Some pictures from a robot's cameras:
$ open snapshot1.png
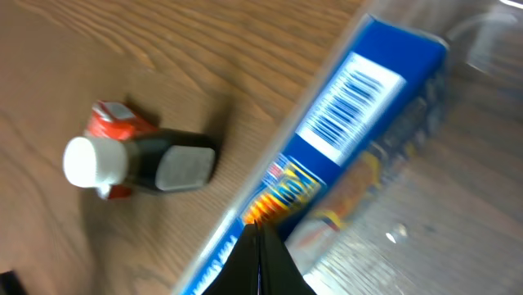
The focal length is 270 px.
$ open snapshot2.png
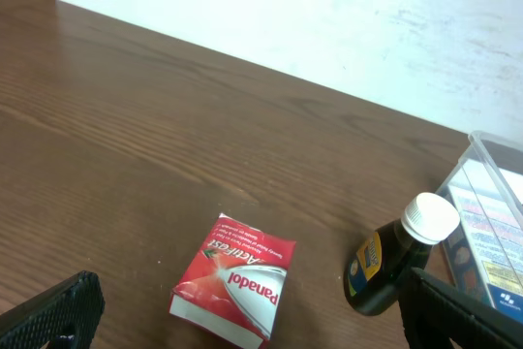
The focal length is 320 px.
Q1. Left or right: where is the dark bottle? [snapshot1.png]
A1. left

